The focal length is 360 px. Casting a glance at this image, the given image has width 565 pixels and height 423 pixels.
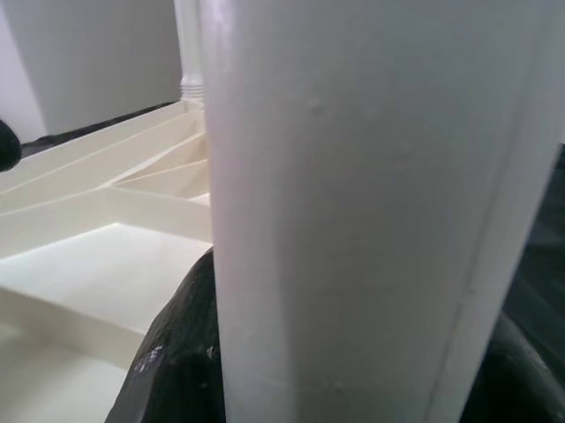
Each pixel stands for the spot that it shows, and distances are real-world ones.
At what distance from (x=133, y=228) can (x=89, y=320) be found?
3.74 inches

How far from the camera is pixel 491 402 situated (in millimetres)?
61

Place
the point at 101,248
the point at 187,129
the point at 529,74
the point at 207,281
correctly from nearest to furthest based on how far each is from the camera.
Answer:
the point at 529,74 < the point at 207,281 < the point at 101,248 < the point at 187,129

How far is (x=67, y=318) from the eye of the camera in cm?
17.1

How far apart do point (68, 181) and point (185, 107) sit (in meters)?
0.21

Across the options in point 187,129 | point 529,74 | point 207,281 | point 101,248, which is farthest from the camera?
point 187,129

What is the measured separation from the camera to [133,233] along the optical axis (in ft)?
0.82

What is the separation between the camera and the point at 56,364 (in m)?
0.16

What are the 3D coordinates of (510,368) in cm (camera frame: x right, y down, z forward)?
(3.8, 2.7, 5.8)

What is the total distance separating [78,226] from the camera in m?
0.25

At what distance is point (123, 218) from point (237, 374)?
0.747 ft

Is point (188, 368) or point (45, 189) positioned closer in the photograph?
point (188, 368)

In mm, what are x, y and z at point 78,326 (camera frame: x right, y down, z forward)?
(-96, 57, 168)

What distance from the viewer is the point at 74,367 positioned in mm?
156

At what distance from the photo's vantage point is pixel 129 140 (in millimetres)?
336

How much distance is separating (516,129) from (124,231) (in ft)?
0.82

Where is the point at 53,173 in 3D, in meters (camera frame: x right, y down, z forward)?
(-0.181, -0.027, 0.282)

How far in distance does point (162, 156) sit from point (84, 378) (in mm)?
219

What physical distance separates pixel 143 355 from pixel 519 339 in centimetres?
6.3

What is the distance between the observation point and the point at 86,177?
287 millimetres

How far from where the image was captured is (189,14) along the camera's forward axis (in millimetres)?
510

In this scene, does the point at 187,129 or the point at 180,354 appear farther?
the point at 187,129

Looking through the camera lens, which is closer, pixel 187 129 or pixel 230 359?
pixel 230 359
